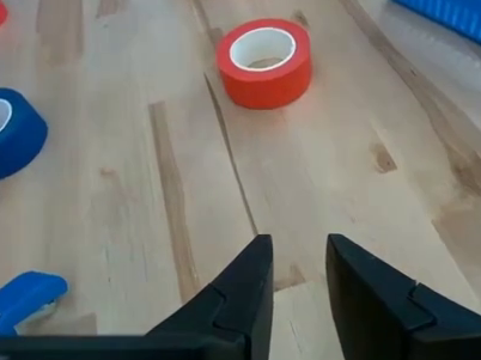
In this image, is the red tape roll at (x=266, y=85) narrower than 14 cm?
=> yes
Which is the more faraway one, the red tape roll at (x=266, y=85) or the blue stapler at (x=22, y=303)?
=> red tape roll
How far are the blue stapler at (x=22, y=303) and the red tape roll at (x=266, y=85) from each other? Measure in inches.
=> 6.7
